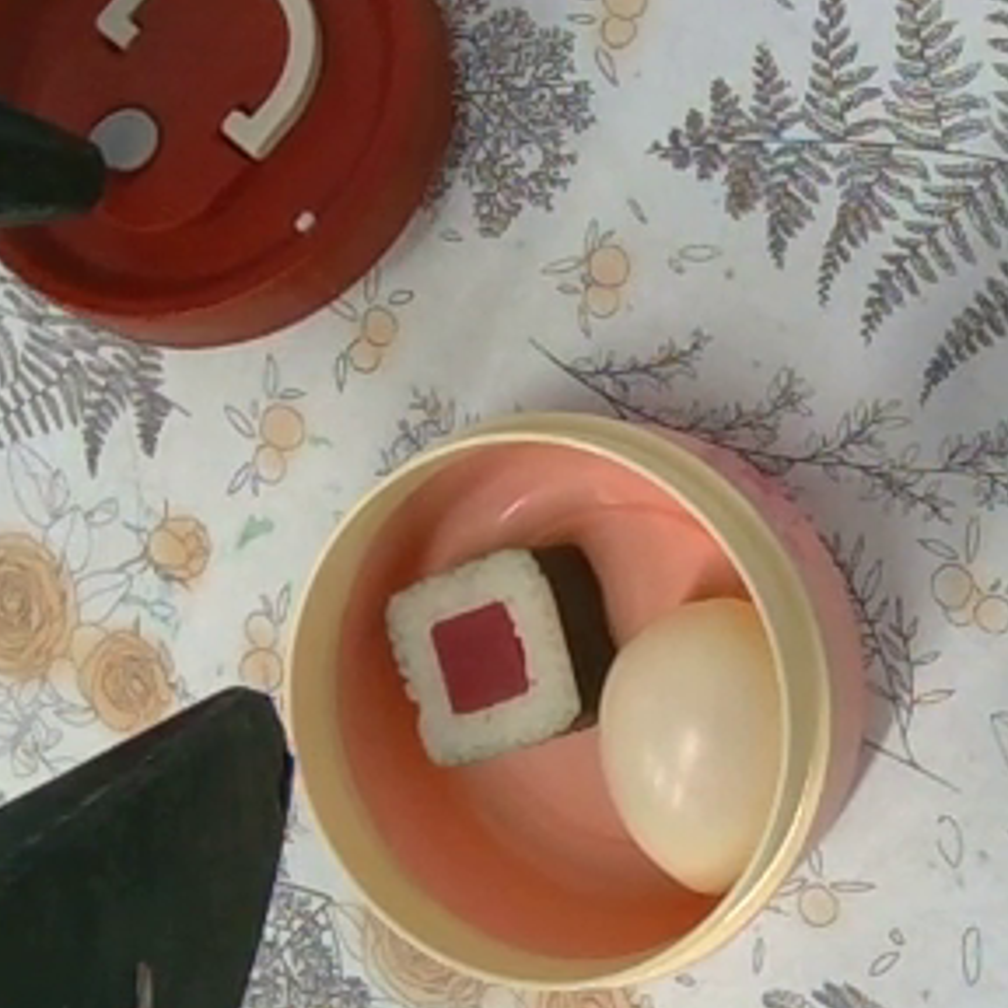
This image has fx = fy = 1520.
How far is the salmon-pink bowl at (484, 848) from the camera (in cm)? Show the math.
Real span ≈ 11.4 cm
Opposite edges: (547, 989), (604, 417)
Span in pixels = sqrt((604 - 547)^2 + (989 - 417)^2) = 575 px
Distance from the camera = focal length * real span / span in pixels = 1520 * 11.4 / 575 = 30.1 cm
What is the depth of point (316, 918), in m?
0.378
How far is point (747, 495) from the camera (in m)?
0.293
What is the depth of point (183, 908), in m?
0.121
